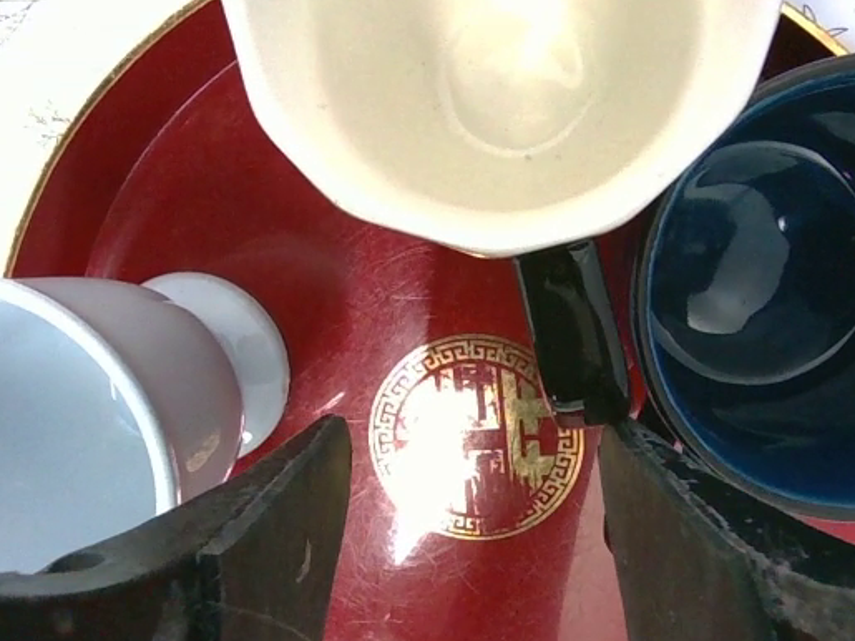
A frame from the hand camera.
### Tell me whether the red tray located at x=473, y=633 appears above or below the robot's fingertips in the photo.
Below.

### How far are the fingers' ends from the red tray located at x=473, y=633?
12.4 cm.

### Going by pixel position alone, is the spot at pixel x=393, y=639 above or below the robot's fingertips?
Below.

